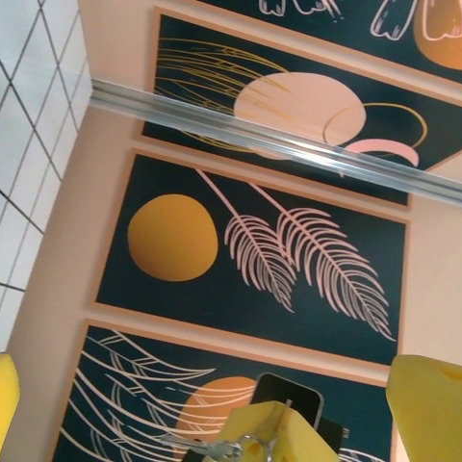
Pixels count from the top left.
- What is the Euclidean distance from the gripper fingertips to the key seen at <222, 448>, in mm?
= 72
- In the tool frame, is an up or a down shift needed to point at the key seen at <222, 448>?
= down
